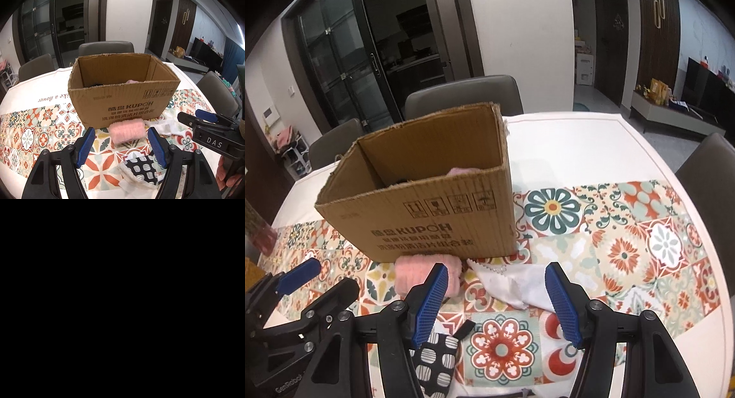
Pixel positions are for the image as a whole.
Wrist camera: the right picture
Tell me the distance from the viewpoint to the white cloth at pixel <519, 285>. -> I'd say 22.6 centimeters.
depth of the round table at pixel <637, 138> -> Estimated at 39.9 centimeters.
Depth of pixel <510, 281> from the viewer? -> I'd estimate 22.6 centimeters.
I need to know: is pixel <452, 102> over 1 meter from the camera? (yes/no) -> No.
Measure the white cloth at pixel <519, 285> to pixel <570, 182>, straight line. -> roughly 20.3 centimeters
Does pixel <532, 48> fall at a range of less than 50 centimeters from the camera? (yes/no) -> No.
